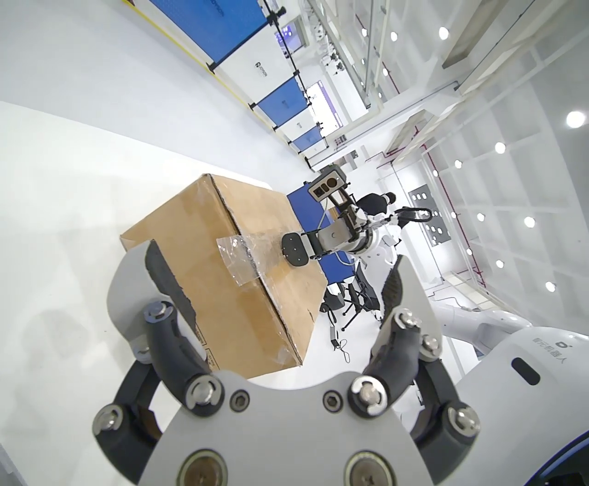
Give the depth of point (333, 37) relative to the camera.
209.6 inches.
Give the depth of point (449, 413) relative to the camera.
2.4 inches.
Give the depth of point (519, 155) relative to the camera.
149.2 inches.
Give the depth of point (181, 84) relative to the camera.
87.2 inches.
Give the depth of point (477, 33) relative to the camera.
127.6 inches.
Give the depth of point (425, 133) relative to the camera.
220.4 inches.
